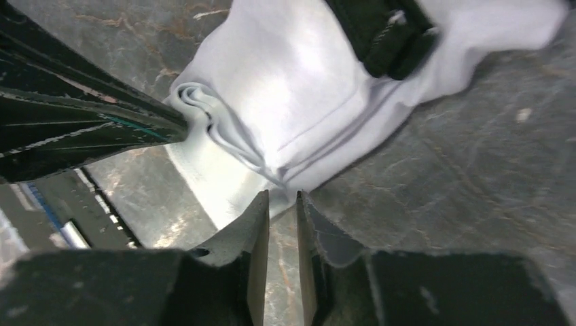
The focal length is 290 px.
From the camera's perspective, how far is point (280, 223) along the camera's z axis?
169 mm

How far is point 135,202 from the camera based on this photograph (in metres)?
0.212

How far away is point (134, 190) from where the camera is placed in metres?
0.210

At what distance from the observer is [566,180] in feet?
0.384

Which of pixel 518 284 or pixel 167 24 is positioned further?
pixel 167 24

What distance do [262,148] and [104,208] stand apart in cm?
15.7

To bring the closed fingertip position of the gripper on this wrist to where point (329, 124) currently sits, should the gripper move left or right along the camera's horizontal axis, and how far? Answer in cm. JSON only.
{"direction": "right", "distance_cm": 2.0}

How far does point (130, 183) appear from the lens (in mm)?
211

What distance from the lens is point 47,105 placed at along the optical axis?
114mm

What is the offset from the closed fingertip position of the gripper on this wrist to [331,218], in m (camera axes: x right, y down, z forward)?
(0.026, 0.012, 0.008)

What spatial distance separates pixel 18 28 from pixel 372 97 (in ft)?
0.440

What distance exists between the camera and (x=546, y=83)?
114 mm

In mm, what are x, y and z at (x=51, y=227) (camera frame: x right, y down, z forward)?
(-202, 55, 249)

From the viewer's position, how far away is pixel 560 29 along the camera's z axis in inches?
4.35

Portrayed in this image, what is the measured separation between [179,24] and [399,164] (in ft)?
0.485

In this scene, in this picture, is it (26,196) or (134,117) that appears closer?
(134,117)

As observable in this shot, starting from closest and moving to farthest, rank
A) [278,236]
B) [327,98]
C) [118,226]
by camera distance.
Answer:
[327,98]
[278,236]
[118,226]

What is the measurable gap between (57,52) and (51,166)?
0.183 feet

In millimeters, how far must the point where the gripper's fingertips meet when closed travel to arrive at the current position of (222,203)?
36

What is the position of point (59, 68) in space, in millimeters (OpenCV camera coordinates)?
(-86, -36, 110)

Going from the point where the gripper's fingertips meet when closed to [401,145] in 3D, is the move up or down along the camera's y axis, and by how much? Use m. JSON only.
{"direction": "up", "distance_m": 0.026}

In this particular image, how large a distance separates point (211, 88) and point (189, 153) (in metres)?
0.037

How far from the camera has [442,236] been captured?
0.452 ft

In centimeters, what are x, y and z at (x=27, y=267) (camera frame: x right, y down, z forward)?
(-3.0, 1.2, 3.4)

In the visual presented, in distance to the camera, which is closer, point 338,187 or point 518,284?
point 518,284

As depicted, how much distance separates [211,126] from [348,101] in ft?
0.232

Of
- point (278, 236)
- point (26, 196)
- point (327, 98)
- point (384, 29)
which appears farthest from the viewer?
point (26, 196)
